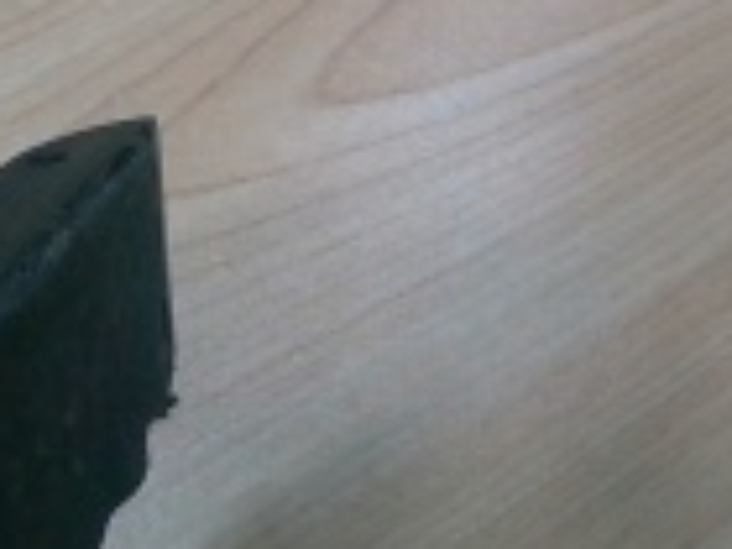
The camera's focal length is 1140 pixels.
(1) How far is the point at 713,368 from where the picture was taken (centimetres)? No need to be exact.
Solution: 13 centimetres
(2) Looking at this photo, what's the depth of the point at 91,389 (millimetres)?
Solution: 85 millimetres
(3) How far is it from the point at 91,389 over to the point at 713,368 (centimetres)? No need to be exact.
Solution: 7 centimetres
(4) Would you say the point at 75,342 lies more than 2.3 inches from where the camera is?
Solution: Yes
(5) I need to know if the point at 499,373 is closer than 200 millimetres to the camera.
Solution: Yes
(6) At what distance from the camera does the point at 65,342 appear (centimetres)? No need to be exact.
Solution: 8 centimetres
